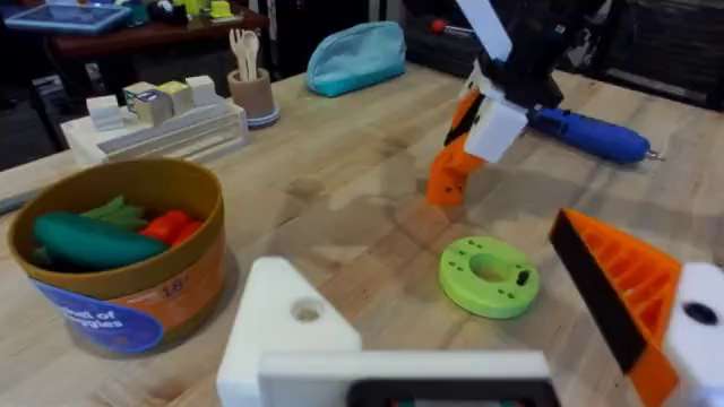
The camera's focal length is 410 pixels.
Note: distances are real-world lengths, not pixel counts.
The direct distance between the spot at (350, 136) and the spot at (111, 315) works out to 404 mm.
As for the spot at (617, 23) and the spot at (111, 315), the farther away is the spot at (617, 23).
When the spot at (17, 114) and the spot at (350, 136) are compared by camera distance, the farther is the spot at (17, 114).
